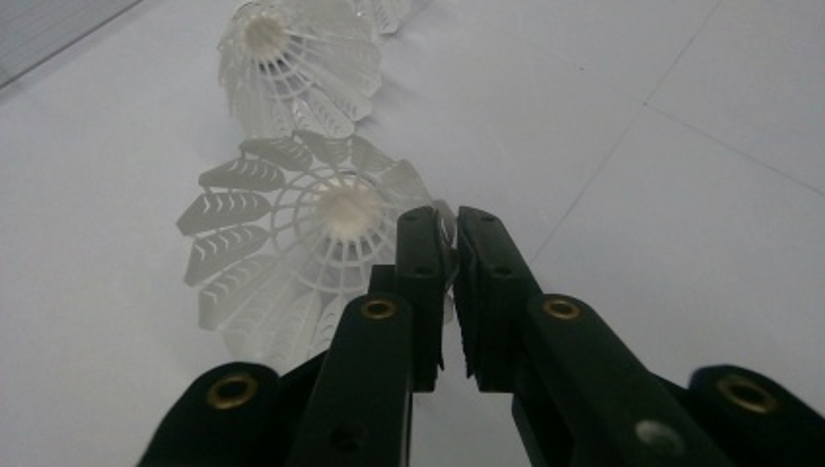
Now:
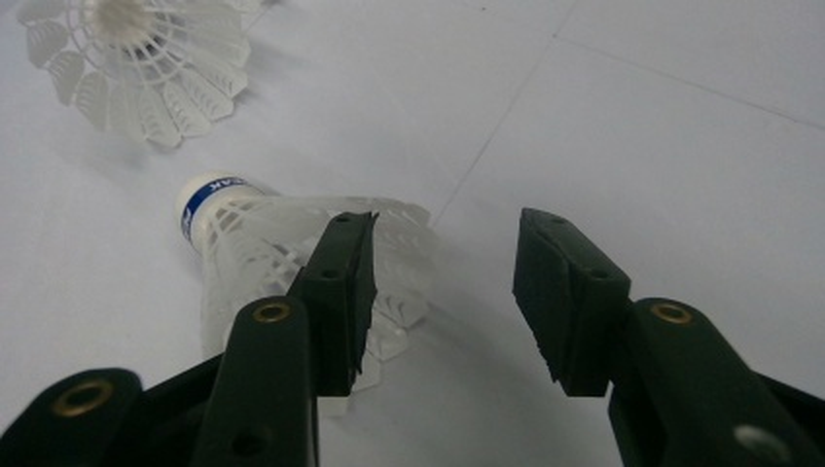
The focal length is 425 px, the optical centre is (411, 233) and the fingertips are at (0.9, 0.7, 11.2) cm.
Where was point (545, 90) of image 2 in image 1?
[633, 154]
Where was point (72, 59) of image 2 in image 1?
[232, 75]
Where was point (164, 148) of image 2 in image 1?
[289, 160]
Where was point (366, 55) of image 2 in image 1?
[475, 98]
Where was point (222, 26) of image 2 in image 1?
[358, 58]
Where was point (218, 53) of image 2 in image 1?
[348, 81]
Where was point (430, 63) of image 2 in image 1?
[533, 114]
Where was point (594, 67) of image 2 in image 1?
[678, 138]
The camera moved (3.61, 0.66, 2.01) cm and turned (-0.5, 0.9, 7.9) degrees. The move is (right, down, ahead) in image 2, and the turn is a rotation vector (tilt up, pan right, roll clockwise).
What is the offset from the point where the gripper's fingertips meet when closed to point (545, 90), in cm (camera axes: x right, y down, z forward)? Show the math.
Same point in image 1: (633, 154)
Lens distortion: small
Without the rotation = (633, 154) rotated by (0.5, -0.9, -7.9) degrees = (612, 122)
Disparity in x = 612 − 545 = 67 px
Pixels from centre = 612 − 411 = 201 px
Depth = (focal length × move right − pixels from centre × move ahead) / disparity = (425 × 3.61 − 201 × 2.01) / 67 = (1534.25 − 404.01) / 67 = 1130.24 / 67 = 16.9 cm
Right of the camera = (x − centre x) × depth / focal length = (545 − 411) × 16.9 / 425 = 5.3 cm
Down from the camera = (y − centre y) × depth / focal length = (90 − 233) × 16.9 / 425 = -5.7 cm
From the fingertips = (right, down, depth) − fingertips = (5.3, -5.7, 16.9) − (0.9, 0.7, 11.2) = (4.4, -6.4, 5.7) cm
Would closing now pinch that exact spot? no
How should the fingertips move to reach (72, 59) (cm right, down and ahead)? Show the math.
Same point in image 1: (232, 75)
Lens distortion: small
Without the rotation = (232, 75) rotated by (0.5, -0.9, -7.9) degrees = (203, 96)
Disparity in x = 203 − 72 = 131 px
Pixels from centre = 203 − 411 = -208 px
Depth = (focal length × move right − pixels from centre × move ahead) / disparity = (425 × 3.61 − (-208) × 2.01) / 131 = (1534.25 − (-418.08)) / 131 = 1952.33 / 131 = 14.9 cm
Right of the camera ≈ -12.0 cm
Down from the camera ≈ -6.2 cm
From the fingertips = (right, down, depth) − fingertips = (-12.0, -6.2, 14.9) − (0.9, 0.7, 11.2) = (-12.9, -6.9, 3.7) cm
Would closing now pinch that exact spot? no
